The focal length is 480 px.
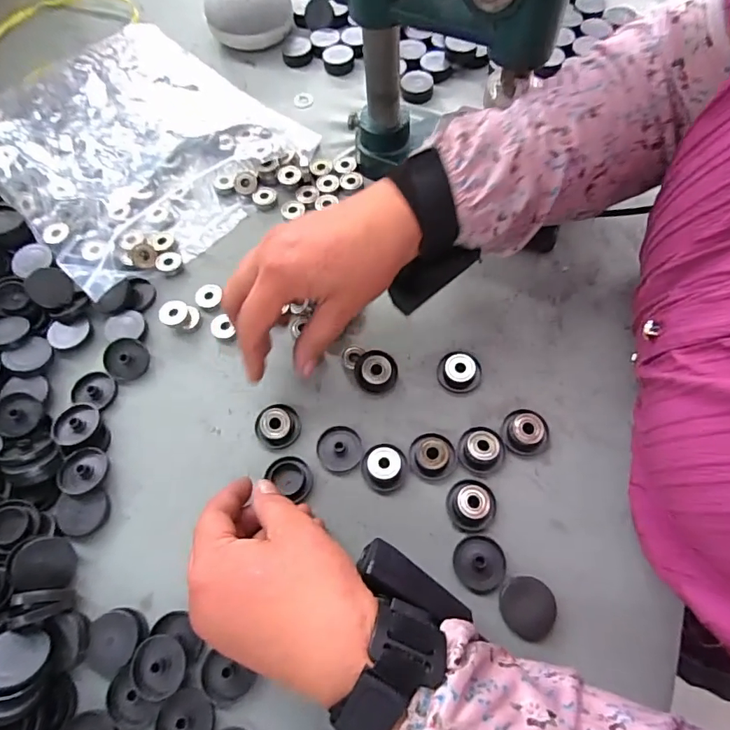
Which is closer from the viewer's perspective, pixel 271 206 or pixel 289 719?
pixel 289 719

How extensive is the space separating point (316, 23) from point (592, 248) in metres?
0.395

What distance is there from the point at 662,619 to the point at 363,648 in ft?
0.667

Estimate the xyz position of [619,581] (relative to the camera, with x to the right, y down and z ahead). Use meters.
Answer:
(0.164, 0.140, 0.296)

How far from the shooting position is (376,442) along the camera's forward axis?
1.111 feet

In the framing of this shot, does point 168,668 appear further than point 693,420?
Yes

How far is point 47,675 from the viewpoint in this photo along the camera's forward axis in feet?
0.886

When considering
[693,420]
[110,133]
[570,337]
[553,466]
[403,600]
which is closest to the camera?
[693,420]

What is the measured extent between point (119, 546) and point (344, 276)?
23.4 centimetres

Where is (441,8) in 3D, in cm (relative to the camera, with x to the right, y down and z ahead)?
(5.1, -23.7, 32.7)

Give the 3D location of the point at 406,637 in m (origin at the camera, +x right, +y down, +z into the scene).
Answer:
(0.020, 0.127, 0.215)

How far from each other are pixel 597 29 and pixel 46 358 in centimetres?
62.0

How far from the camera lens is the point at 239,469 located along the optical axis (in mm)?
336

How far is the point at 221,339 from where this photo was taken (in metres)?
0.384

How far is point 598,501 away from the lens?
31.6 cm

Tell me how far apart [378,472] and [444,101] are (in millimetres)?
393

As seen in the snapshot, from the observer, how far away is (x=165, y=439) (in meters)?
0.349

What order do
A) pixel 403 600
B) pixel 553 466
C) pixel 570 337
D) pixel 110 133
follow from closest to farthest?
pixel 403 600
pixel 553 466
pixel 570 337
pixel 110 133

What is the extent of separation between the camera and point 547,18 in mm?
301

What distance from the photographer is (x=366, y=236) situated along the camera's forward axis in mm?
286

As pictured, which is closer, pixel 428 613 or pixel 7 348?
pixel 428 613

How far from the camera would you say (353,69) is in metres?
0.526

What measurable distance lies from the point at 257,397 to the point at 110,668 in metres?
0.190
